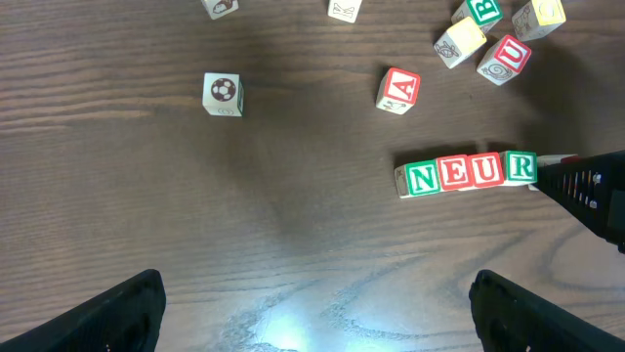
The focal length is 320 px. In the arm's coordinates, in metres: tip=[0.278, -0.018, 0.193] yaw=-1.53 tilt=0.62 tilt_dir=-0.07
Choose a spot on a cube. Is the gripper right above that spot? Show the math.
Cube: pixel (463, 38)
Spot straight below the gripper: (295, 246)
Offset right in the image ≈ 0.153 m
Offset up in the image ≈ 0.196 m
Image right, in the arm's axes = (cos(yaw), sin(yaw)) = (cos(-1.53), sin(-1.53)) = (0.041, -0.999)
Image up, in the arm's axes = (-sin(yaw), cos(yaw)) = (0.999, 0.041)
Move = offset right × image right + offset up × image up = 0.153 × (0.041, -0.999) + 0.196 × (0.999, 0.041) = (0.202, -0.145) m
New position = tip + move = (0.278, -0.018) + (0.202, -0.145) = (0.480, -0.163) m
Length of the move = √(0.202² + (-0.145)²) = 0.249 m
Lined up (within 0.02 m)? 0.249 ≥ 0.02, so no
